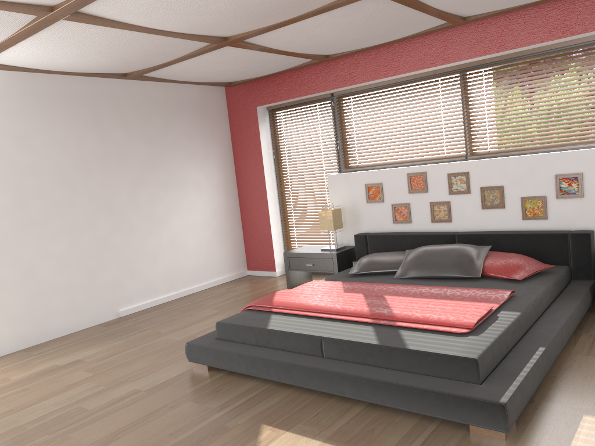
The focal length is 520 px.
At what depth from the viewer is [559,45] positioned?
4285 millimetres

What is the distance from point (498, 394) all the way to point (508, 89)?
3220mm

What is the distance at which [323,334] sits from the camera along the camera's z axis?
10.1 feet

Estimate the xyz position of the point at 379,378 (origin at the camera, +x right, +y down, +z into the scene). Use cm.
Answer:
(42, 80, 266)

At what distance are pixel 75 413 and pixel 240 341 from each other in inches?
42.6

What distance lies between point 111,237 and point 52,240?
1.96 feet

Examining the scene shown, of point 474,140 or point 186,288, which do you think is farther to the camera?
point 186,288

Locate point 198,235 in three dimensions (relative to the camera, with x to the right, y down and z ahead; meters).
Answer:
(-1.18, 0.15, 6.13)

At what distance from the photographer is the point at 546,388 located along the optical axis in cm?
274

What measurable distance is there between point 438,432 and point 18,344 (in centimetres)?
375

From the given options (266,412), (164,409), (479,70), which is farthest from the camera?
(479,70)

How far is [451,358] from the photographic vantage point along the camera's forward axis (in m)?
2.54

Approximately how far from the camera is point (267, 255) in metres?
6.50

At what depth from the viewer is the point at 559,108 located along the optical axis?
443 cm

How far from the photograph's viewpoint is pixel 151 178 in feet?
18.5

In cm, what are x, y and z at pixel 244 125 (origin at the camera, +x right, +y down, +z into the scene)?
(-66, -122, 641)

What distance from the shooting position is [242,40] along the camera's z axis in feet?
13.4

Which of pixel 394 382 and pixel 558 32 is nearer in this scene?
pixel 394 382

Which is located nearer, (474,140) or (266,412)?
(266,412)

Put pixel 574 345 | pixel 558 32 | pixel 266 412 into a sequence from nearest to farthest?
pixel 266 412
pixel 574 345
pixel 558 32

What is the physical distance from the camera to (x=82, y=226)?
197 inches

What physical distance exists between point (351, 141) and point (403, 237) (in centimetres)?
135

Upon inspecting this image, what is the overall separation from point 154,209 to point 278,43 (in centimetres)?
236
